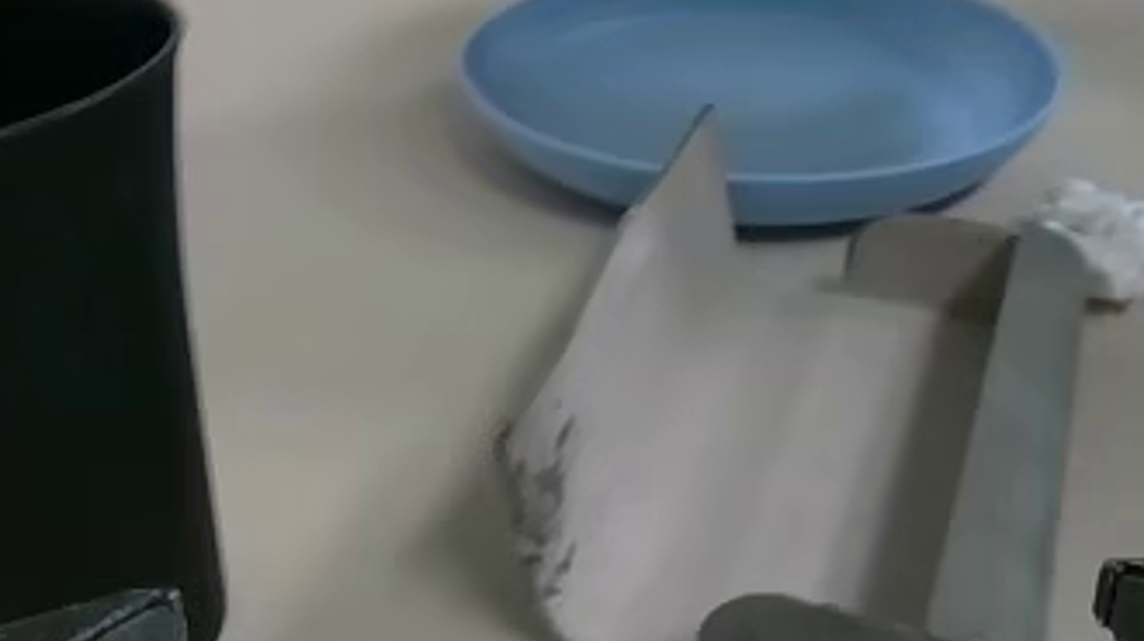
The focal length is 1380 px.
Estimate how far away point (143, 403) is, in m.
0.227
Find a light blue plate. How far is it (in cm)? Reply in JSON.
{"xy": [871, 91], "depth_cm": 47.9}
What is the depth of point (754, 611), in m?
0.246
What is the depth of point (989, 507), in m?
0.265
